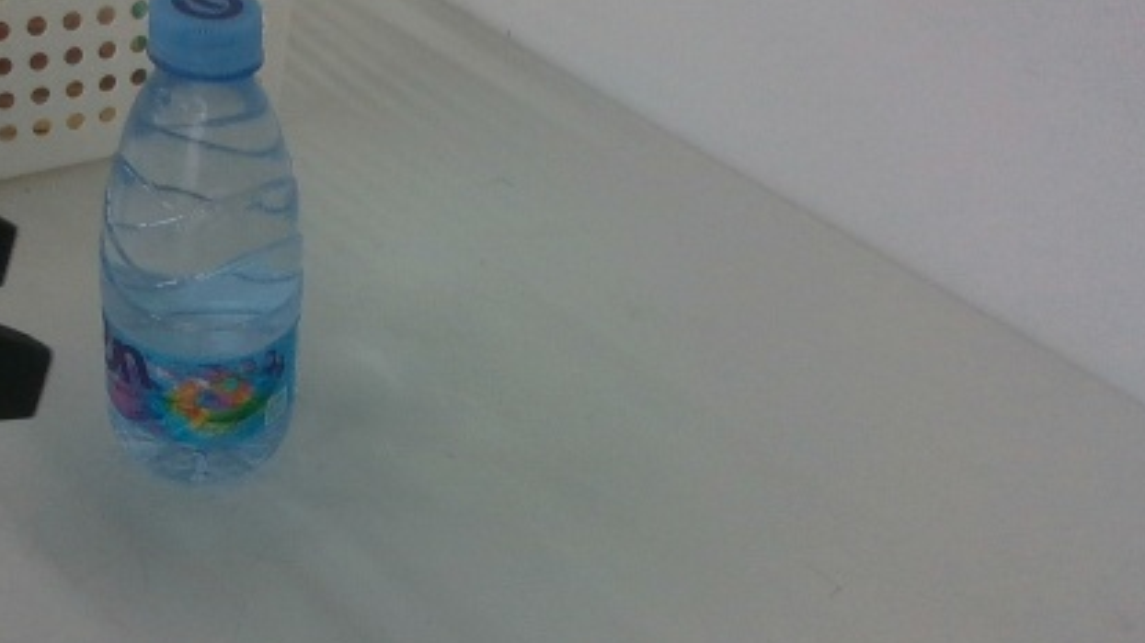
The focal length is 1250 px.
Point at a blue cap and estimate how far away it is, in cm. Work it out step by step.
Location: (208, 45)
Edge pixels: (150, 30), (260, 30)
Size in pixels = 260 − 150 = 110 px
Actual size ≈ 3.0 cm
Depth = focal length × actual size / size in pixels = 1250 × 3.0 / 110 = 34.1 cm
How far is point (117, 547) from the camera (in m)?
0.420
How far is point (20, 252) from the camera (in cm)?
53.3
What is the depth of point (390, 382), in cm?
50.5
